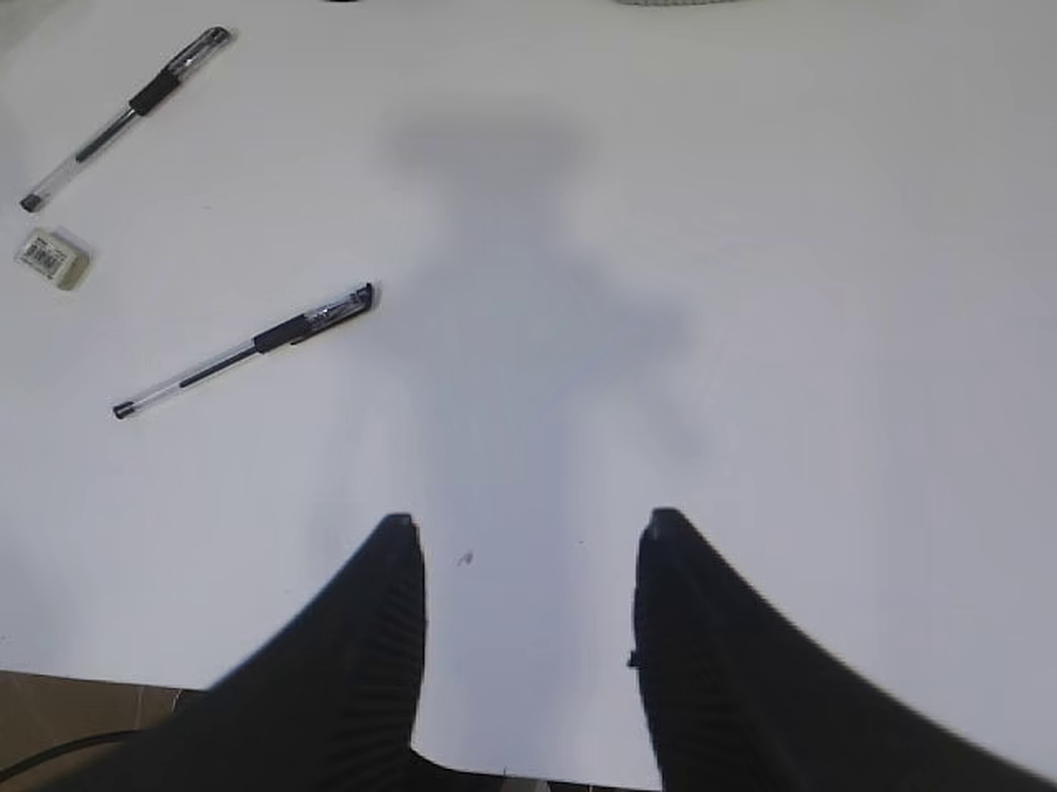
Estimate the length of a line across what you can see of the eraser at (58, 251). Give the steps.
Actual span ≈ 2.4 cm
Endpoints: (42, 276), (67, 238)
Span in pixels = sqrt((67 - 42)^2 + (276 - 238)^2) = 45 px
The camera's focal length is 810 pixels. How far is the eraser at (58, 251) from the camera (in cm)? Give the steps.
Depth = focal length * actual span / span in pixels = 810 * 2.4 / 45 = 43.2 cm
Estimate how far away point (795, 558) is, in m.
0.382
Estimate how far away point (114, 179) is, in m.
0.462
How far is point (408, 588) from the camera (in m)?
0.104
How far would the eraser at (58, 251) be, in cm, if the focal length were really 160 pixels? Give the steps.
Depth = focal length * actual span / span in pixels = 160 * 2.4 / 45 = 8.5 cm
